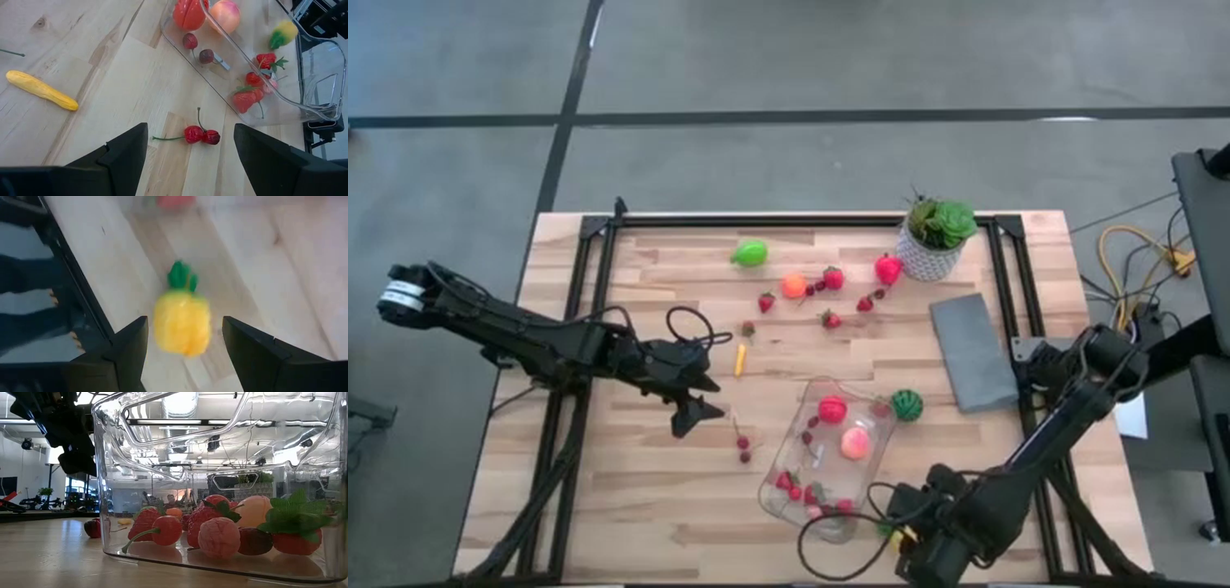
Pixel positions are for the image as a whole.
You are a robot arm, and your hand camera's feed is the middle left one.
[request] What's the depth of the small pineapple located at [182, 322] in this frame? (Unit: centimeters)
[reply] Looks like 13.6 centimeters.
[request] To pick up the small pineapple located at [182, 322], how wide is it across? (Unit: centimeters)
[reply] My estimate is 4.4 centimeters.
